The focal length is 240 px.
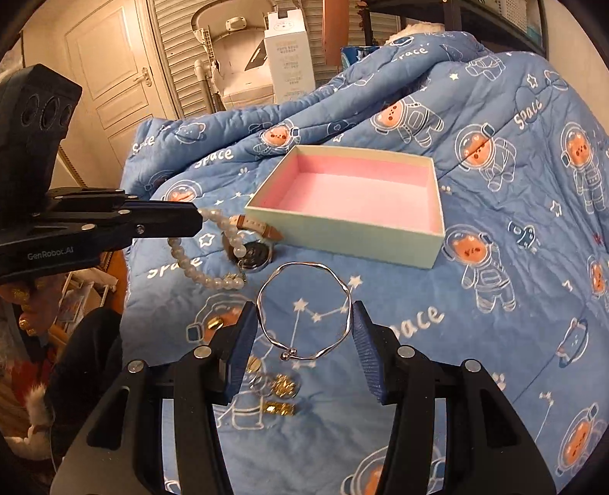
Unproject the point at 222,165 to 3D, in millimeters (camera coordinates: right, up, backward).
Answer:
(-139, 138, -367)

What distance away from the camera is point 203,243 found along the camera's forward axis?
0.901 ft

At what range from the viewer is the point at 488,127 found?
22.8 centimetres

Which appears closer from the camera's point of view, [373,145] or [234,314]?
[234,314]

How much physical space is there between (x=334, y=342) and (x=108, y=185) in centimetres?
267.2

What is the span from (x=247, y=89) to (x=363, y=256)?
3.859ft

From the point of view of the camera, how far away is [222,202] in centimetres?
32.3

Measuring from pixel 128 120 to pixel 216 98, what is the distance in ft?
3.916

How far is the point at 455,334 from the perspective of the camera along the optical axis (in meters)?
0.165

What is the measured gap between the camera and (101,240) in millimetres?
79

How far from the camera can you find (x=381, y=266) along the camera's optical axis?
22.7 cm

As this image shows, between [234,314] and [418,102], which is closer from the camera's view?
[234,314]

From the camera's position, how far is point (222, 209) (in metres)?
0.314

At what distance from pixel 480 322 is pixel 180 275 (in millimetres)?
315

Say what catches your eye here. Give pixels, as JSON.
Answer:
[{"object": "door", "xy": [112, 74]}, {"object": "silver bangle", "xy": [304, 310]}]

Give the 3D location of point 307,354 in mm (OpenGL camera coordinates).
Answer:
(3, -86, -177)

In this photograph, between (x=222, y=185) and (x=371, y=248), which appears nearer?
(x=371, y=248)

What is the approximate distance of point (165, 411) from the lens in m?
0.138
